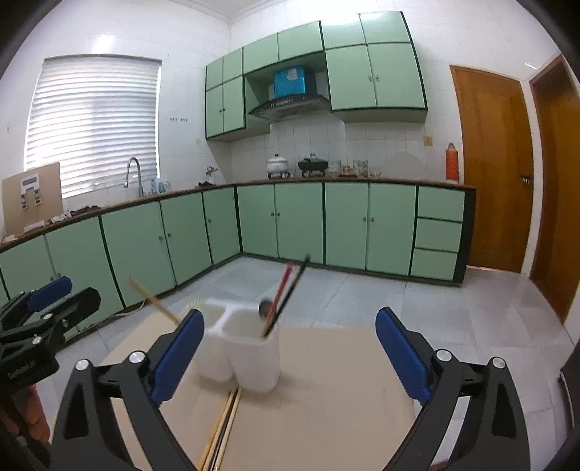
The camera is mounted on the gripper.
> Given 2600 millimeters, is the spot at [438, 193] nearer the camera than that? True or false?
True
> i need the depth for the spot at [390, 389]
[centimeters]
25.5 centimeters or so.
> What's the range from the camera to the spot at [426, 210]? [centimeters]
Roughly 136.3 centimeters.
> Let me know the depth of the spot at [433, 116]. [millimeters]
The depth is 1532 millimeters.
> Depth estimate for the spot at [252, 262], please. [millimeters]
It's about 2160 millimeters away.
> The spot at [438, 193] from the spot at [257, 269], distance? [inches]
Roughly 63.8 inches in a straight line.
